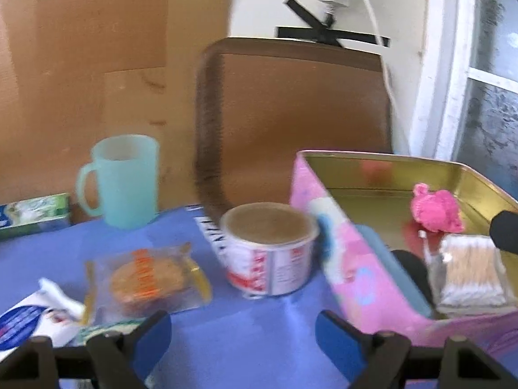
How wide should I open the fingers to get around the small can (metres)? Roughly is fine. Format: JSON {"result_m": 0.08}
In the actual world, the small can at [271, 237] is how far from the white packet at [48, 312] (metres)? Roughly is fine. Format: JSON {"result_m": 0.20}
